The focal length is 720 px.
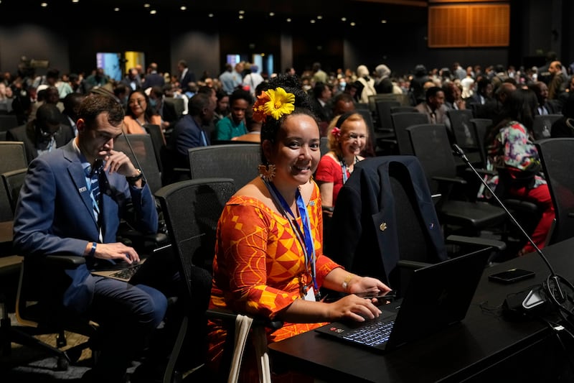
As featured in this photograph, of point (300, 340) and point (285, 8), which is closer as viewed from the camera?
point (300, 340)

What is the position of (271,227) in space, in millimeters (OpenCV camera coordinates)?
(-45, 105, 2113)

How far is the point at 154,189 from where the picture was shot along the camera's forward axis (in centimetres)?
457

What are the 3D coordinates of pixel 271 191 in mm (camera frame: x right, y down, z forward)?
(-47, 0, 2188)

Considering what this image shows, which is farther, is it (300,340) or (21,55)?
(21,55)

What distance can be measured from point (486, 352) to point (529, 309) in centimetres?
29

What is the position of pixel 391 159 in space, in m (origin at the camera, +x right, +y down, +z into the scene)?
(0.41, -0.12, 2.85)

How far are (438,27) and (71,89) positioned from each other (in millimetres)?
17349

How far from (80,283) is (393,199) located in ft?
4.11

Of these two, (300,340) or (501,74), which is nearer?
(300,340)

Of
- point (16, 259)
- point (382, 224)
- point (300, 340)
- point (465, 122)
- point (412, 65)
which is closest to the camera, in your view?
point (300, 340)

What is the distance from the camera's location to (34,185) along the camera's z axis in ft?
9.26

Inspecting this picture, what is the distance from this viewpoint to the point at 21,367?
3.58 meters

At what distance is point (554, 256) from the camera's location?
2.60m

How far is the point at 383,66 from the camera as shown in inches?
554

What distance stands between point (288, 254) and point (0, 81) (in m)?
13.1

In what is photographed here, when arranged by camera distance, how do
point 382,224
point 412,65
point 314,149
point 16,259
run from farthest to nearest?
point 412,65 > point 16,259 > point 382,224 > point 314,149

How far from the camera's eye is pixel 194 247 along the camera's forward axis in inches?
98.1

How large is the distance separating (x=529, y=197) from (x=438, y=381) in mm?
3591

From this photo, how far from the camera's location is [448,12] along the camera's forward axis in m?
27.1

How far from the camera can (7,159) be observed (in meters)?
3.96

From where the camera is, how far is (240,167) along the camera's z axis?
11.7ft

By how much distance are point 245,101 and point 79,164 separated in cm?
343
